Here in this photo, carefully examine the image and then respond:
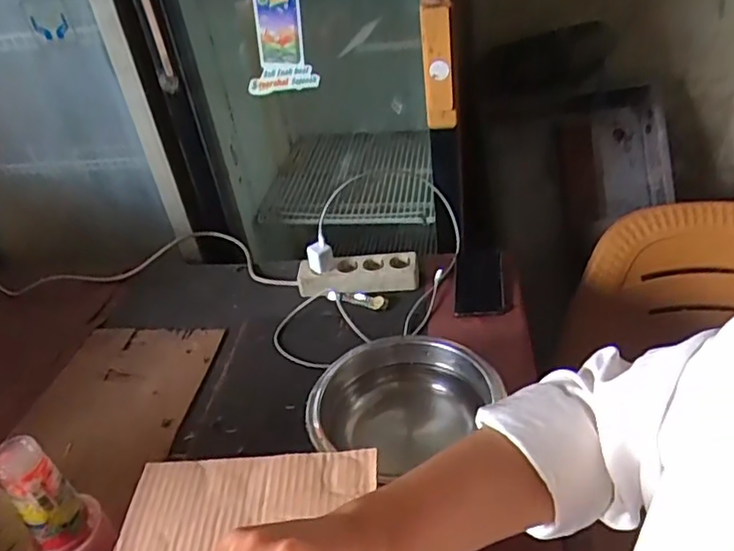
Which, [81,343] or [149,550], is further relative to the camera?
[81,343]

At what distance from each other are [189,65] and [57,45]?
21.5 cm

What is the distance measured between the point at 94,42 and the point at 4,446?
0.715 m

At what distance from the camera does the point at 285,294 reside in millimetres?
1025

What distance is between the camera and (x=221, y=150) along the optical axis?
3.771 ft

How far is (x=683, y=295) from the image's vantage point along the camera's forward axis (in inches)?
44.12

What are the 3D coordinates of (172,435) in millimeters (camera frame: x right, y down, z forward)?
(-260, 214, 801)

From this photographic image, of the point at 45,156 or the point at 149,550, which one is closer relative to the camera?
the point at 149,550

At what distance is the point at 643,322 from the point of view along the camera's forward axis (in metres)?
1.121

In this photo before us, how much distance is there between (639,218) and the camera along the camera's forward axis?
1.112 meters

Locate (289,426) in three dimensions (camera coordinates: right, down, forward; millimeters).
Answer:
(-101, 196, 781)

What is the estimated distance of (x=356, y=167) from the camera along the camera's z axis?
1381mm

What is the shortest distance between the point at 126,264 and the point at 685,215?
43.02 inches

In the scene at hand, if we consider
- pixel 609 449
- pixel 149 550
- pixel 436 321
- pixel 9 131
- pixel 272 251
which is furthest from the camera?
pixel 272 251

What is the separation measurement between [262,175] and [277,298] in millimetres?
411

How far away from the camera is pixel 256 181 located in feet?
4.232

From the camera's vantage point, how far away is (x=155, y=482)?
1.832 feet

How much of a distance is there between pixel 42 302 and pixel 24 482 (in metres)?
0.652

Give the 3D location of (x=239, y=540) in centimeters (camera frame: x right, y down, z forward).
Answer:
(-5.2, 10.8, 24.5)

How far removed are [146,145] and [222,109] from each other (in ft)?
0.531

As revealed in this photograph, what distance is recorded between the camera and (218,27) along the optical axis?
1130 mm

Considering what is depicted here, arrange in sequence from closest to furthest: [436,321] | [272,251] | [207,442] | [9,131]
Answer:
[207,442] → [436,321] → [9,131] → [272,251]

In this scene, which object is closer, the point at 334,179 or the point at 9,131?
the point at 9,131
